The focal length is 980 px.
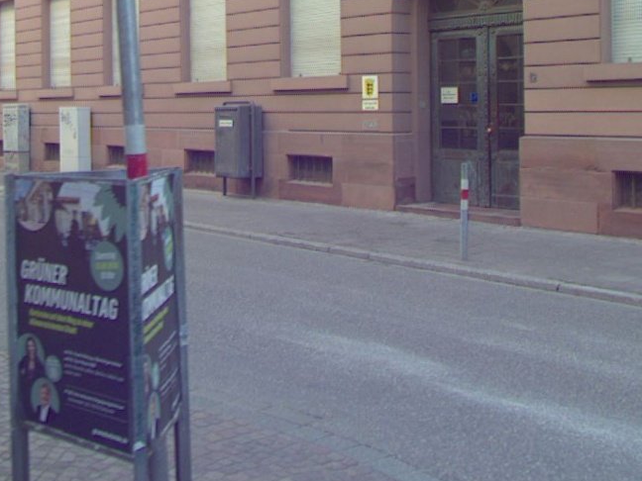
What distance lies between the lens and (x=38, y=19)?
2136cm

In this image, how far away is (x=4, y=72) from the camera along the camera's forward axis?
23.3 m

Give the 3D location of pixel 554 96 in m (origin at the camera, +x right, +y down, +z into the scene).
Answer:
(2.70, -1.68, 12.33)

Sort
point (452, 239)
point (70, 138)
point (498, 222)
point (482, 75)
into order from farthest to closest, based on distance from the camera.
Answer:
point (70, 138) > point (482, 75) > point (498, 222) > point (452, 239)

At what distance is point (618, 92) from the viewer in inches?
463

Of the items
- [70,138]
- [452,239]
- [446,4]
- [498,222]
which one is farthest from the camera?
[70,138]

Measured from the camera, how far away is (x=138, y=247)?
35.2 feet

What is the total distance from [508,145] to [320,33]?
3.45 meters

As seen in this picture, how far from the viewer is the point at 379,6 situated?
1411 cm

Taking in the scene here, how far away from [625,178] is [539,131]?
3.72 feet

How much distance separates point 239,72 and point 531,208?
229 inches

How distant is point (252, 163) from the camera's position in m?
15.8

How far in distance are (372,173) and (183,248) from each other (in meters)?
4.35

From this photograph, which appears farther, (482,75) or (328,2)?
(328,2)

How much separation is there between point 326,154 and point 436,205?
2.30m

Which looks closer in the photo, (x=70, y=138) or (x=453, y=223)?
(x=453, y=223)

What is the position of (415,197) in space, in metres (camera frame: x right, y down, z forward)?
(1.28, -0.60, 14.40)

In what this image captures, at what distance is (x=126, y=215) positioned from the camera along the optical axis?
568 inches

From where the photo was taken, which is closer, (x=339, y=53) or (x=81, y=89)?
(x=339, y=53)

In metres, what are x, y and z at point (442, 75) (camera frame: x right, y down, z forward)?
(1.67, -2.25, 14.31)

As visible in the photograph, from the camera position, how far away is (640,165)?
1165 cm

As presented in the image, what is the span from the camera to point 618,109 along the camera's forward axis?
1179 cm

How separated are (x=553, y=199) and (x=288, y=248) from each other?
334 centimetres
